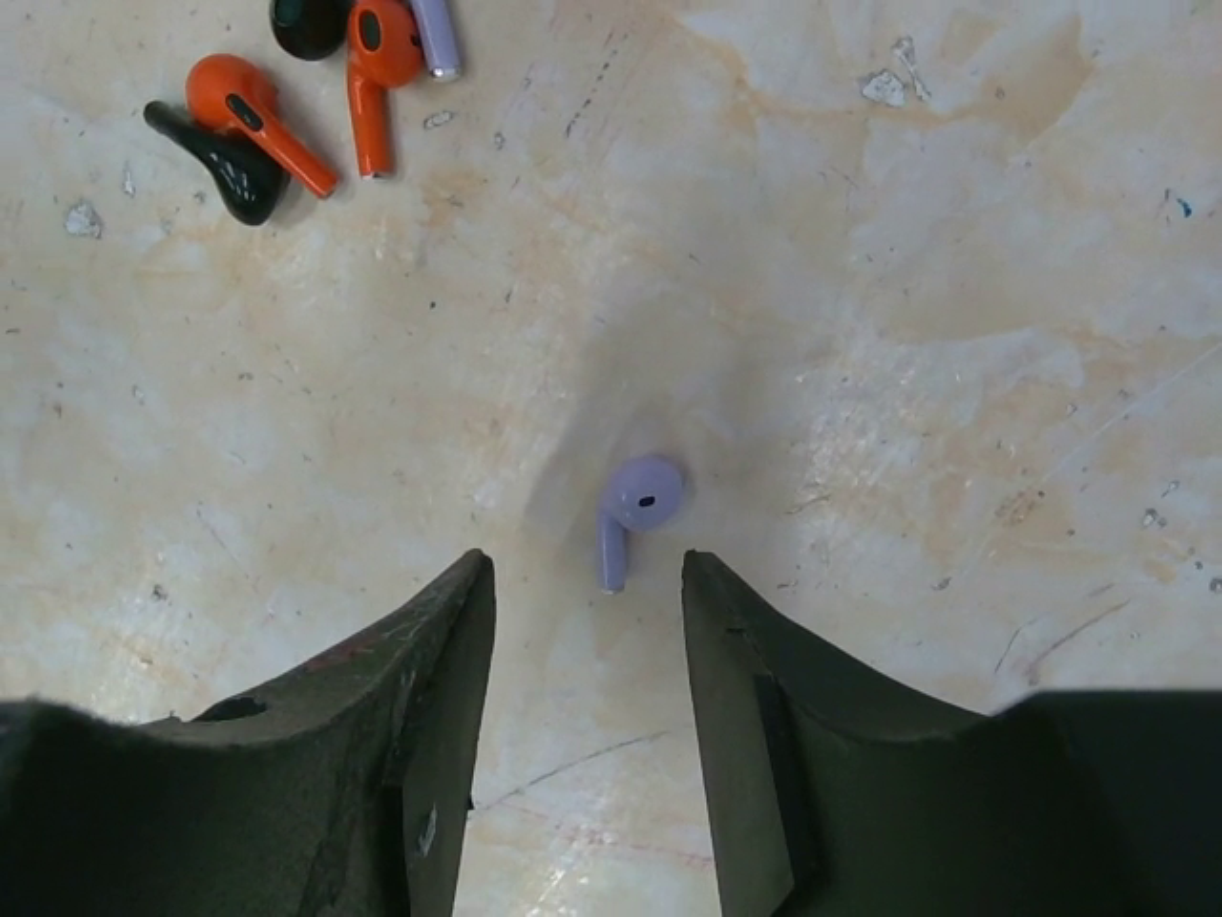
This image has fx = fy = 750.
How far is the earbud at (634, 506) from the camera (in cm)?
17.5
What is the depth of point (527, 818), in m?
0.194
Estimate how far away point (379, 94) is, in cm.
14.5
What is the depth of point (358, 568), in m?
0.179
